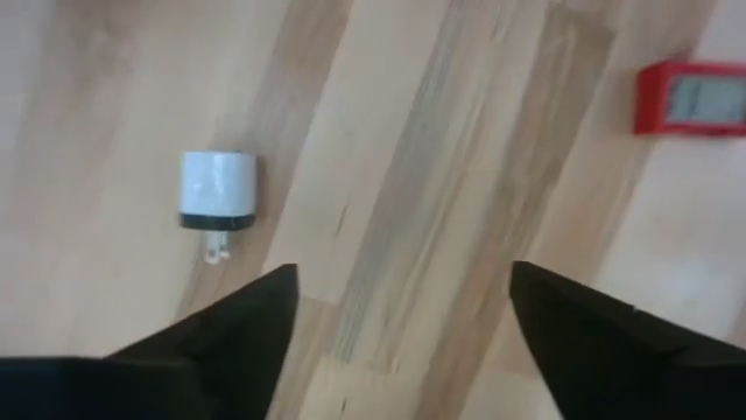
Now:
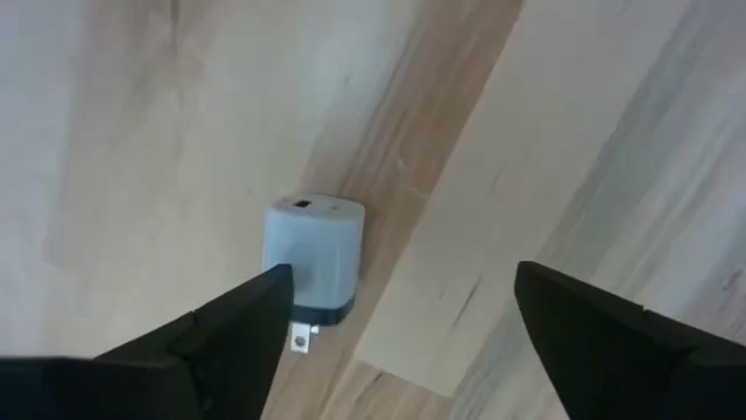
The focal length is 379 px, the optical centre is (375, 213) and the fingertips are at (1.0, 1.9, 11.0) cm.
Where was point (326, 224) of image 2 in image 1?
[225, 158]
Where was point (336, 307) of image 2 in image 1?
[236, 216]
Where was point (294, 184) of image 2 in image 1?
[202, 145]
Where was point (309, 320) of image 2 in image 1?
[216, 227]
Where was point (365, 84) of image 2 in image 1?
[253, 66]
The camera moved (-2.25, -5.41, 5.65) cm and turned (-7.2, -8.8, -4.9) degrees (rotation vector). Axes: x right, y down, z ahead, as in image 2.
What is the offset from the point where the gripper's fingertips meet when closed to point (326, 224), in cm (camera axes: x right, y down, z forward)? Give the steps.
In image 1: (225, 158)
Lens distortion: small
With the camera's turn undone = (225, 158) rotated by (7.2, 8.8, 4.9) degrees = (293, 102)
Parallax in y = 102 - 224 = -122 px
Pixels from centre = 102 - 213 = -111 px
Depth = (focal length * move down - pixels from centre * move ahead) / parallax = (379 * (-5.41) - (-111) * 5.65) / (-122) = (-2050.39 - (-627.15)) / (-122) = -1423.24 / (-122) = 11.7 cm
Right of the camera = (x - centre x) * depth / focal length = (326 - 375) * 11.7 / 379 = -1.5 cm
Down from the camera = (y - centre y) * depth / focal length = (224 - 213) * 11.7 / 379 = 0.3 cm
Offset = (right, down, depth) - fingertips = (-1.5, 0.3, 11.7) - (1.0, 1.9, 11.0) = (-2.5, -1.6, 0.7) cm
Is that point where the fingertips would close? maybe
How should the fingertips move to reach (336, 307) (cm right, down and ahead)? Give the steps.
In image 1: (236, 216)
Lens distortion: small
With the camera's turn undone = (236, 216) rotated by (7.2, 8.8, 4.9) degrees = (300, 160)
Parallax in y = 160 - 307 = -147 px
Pixels from centre = 160 - 213 = -53 px
Depth = (focal length * move down - pixels from centre * move ahead) / parallax = (379 * (-5.41) - (-53) * 5.65) / (-147) = (-2050.39 - (-299.45)) / (-147) = -1750.94 / (-147) = 11.9 cm
Right of the camera = (x - centre x) * depth / focal length = (336 - 375) * 11.9 / 379 = -1.2 cm
Down from the camera = (y - centre y) * depth / focal length = (307 - 213) * 11.9 / 379 = 3.0 cm
Offset = (right, down, depth) - fingertips = (-1.2, 3.0, 11.9) - (1.0, 1.9, 11.0) = (-2.2, 1.1, 0.9) cm
Is that point where the fingertips would close? maybe
